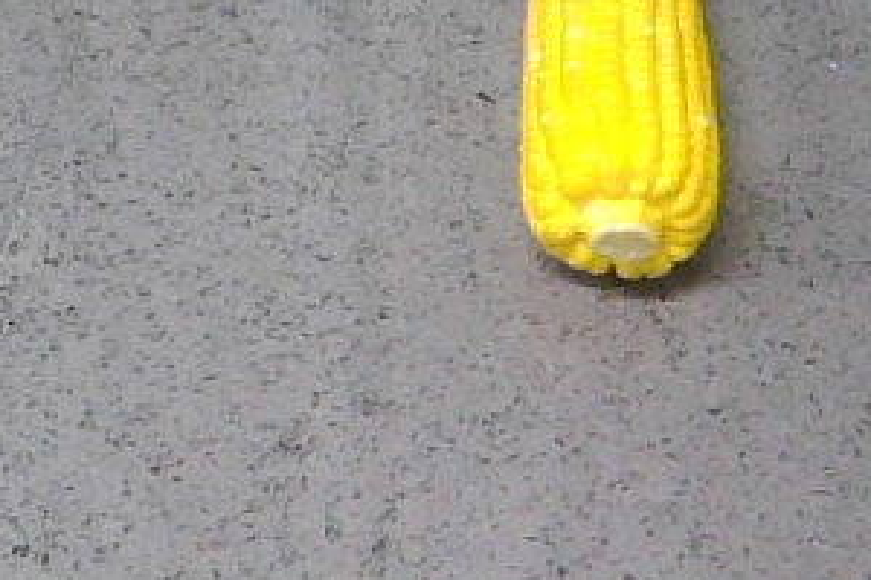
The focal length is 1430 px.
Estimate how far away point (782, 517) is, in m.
0.333
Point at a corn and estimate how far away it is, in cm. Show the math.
Location: (619, 160)
Opposite edges: (526, 50), (709, 50)
Apparent span = 709 - 526 = 183 px
Actual span ≈ 4.8 cm
Depth = focal length * actual span / apparent span = 1430 * 4.8 / 183 = 37.5 cm
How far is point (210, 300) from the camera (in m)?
0.367
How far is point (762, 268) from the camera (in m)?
0.381
